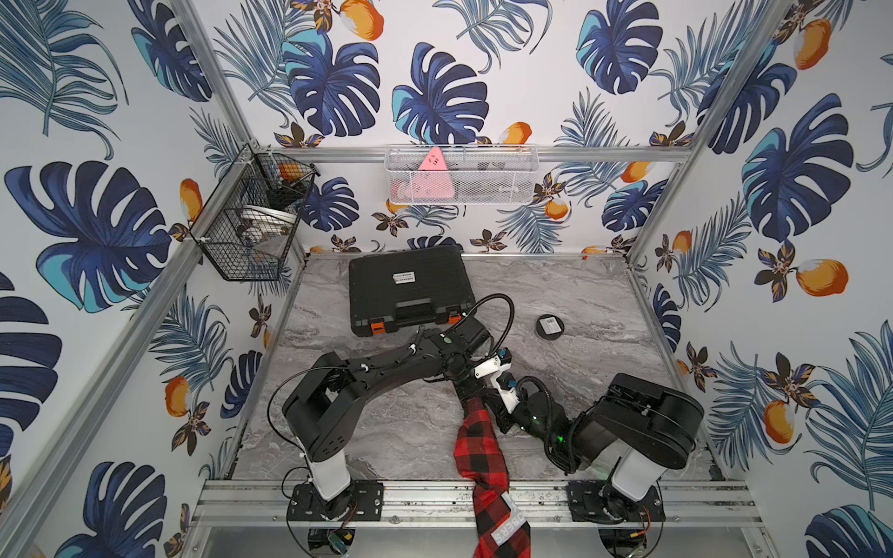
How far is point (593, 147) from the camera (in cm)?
95.5
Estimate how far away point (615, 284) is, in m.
1.170
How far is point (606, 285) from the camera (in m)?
1.165
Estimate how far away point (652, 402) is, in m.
0.533
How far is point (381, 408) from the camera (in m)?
0.898
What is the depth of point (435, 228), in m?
1.197
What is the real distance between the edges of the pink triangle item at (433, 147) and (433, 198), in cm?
13.1
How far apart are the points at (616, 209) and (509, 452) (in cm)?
82.2
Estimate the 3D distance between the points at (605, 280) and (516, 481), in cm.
71.6
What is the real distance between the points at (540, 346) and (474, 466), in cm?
40.4
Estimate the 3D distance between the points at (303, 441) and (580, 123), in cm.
94.5
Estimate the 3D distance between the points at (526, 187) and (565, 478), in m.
0.712
